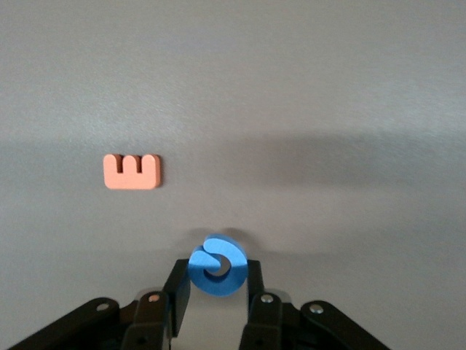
Operator: Which way, right or left in the image, would the orange letter at x=131, y=170 be shoved if the round blue letter at x=217, y=266 were pushed straight into it?
Robot: left
Operator: Sweeping across the image from its left edge, which of the orange letter at x=131, y=170 or the round blue letter at x=217, y=266 would the gripper draw level with first?
Robot: the orange letter
